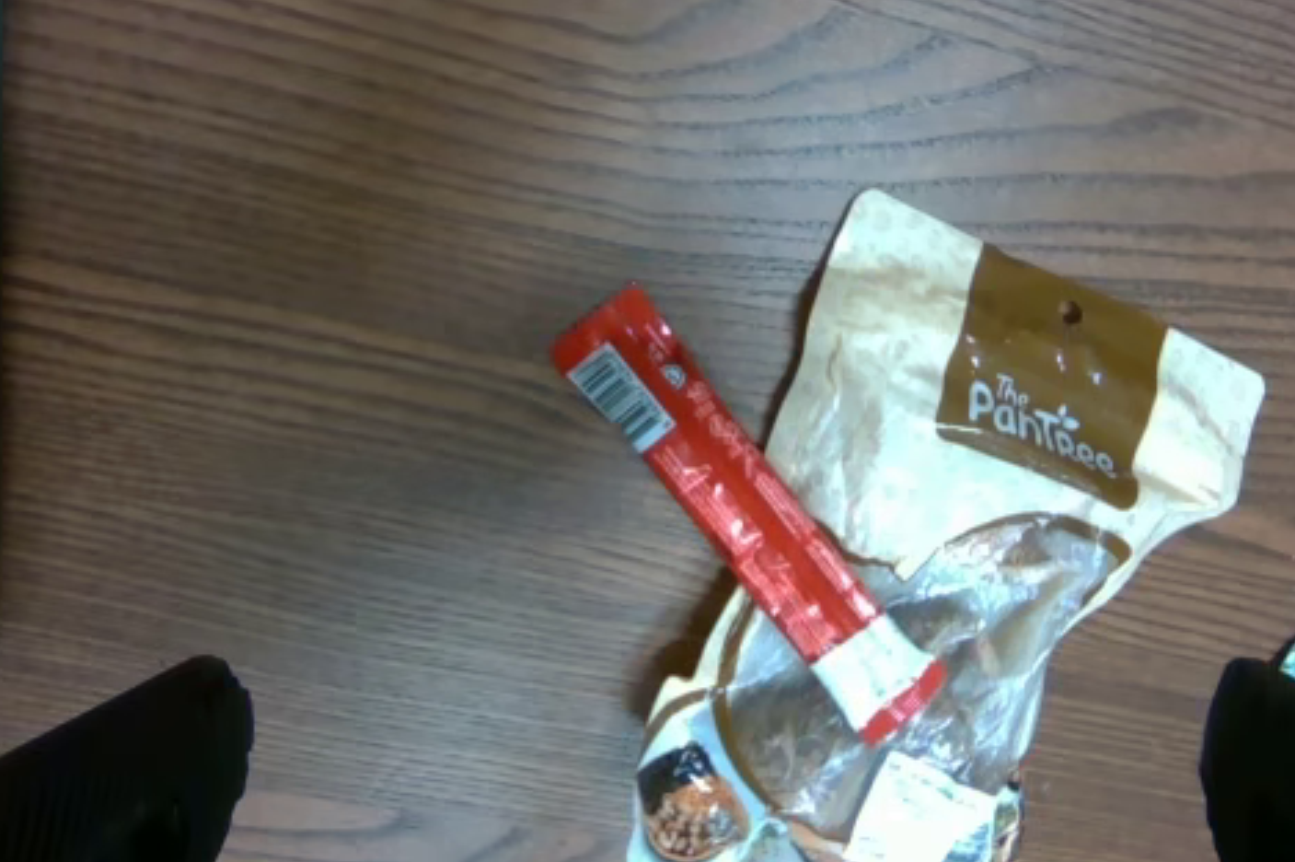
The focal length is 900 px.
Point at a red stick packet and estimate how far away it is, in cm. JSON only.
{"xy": [619, 357], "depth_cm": 27.1}
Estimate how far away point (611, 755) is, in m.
0.31
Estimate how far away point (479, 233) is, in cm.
26.3
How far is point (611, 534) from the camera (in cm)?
28.9
